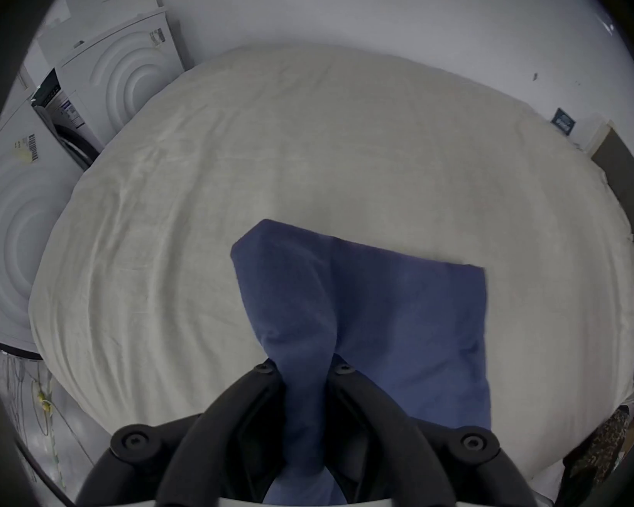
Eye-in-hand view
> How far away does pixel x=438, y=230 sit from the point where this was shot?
Approximately 227 mm.
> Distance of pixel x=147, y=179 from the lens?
268 mm, roughly.
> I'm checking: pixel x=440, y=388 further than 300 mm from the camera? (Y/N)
N
